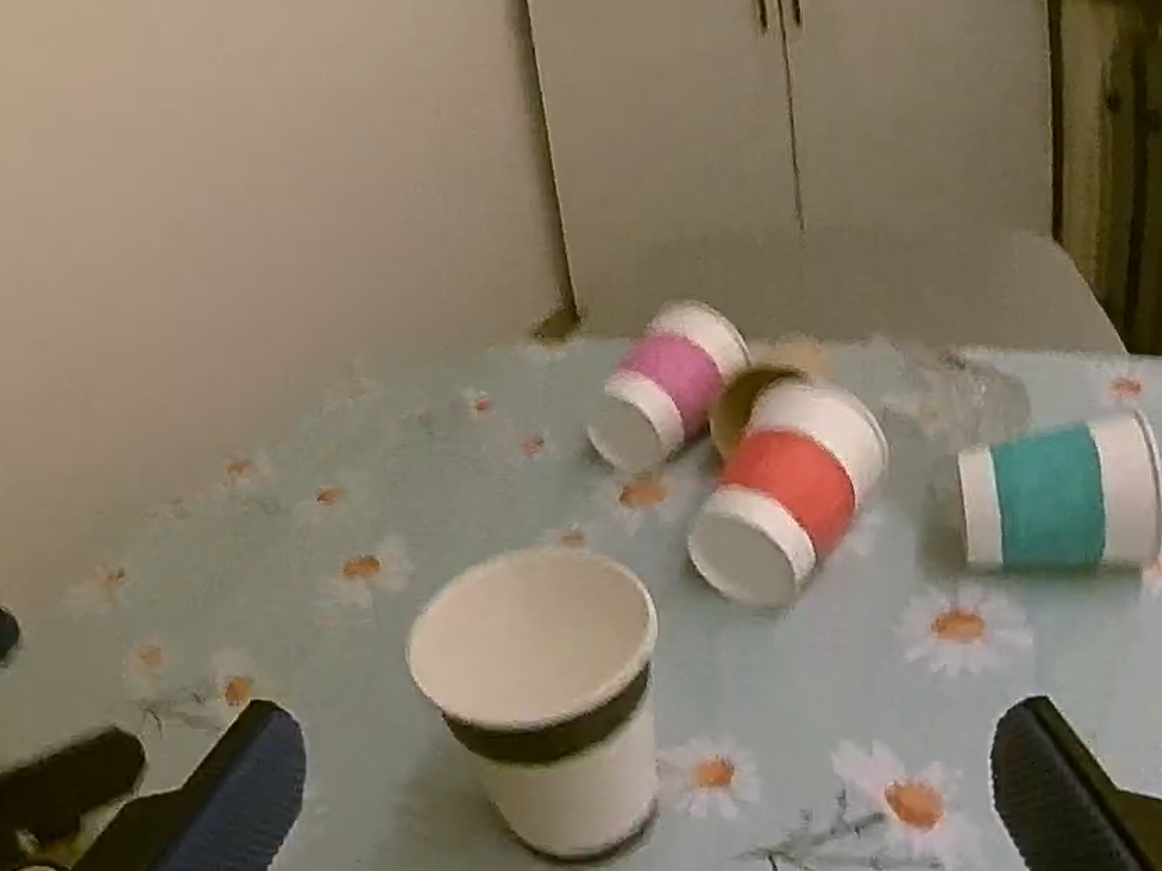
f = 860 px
Before I do anything, I need to know how wide the black-and-white paper cup at (x=531, y=653) is. 0.061 m
Can you see whether the teal-banded cup at (x=1074, y=496) or the black-and-white paper cup at (x=531, y=653) is farther from the camera? the teal-banded cup
